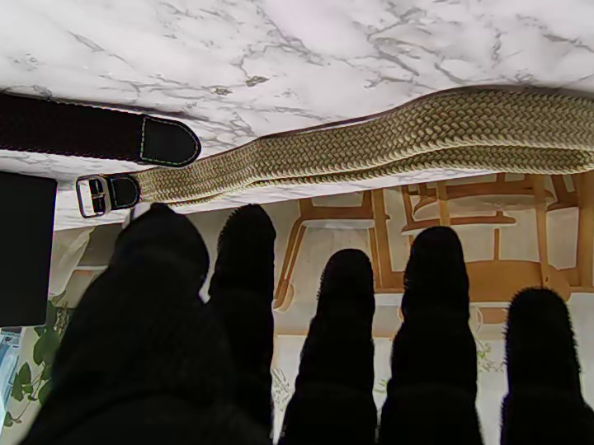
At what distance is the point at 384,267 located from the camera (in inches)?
26.25

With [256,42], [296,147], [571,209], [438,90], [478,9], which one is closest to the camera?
[478,9]

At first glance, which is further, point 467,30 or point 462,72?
point 462,72

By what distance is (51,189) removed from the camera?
0.47 metres

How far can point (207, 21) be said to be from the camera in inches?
7.42

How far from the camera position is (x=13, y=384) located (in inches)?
40.19

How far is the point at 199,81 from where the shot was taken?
246 millimetres

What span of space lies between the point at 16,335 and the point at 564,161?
1923 millimetres

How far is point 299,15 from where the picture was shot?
183 mm

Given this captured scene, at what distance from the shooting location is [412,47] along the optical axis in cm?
20.4

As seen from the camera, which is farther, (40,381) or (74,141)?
(40,381)

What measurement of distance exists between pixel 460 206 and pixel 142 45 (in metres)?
0.52

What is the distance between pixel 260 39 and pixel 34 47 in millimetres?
105

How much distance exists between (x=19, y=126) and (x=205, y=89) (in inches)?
4.40

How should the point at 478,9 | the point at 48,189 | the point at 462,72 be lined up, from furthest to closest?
1. the point at 48,189
2. the point at 462,72
3. the point at 478,9

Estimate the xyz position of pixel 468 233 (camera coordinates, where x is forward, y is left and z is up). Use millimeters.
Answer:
(627, -243, -15)

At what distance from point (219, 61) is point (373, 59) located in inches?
2.99

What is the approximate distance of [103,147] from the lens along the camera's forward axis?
0.28 metres

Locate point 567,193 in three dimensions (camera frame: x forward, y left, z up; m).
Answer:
(0.577, -0.359, 0.039)

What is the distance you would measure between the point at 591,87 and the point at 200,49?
21.2 centimetres

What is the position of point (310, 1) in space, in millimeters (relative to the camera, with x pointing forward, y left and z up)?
(173, -6, 86)

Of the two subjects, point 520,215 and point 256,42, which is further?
point 520,215

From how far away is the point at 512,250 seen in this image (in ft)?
1.97
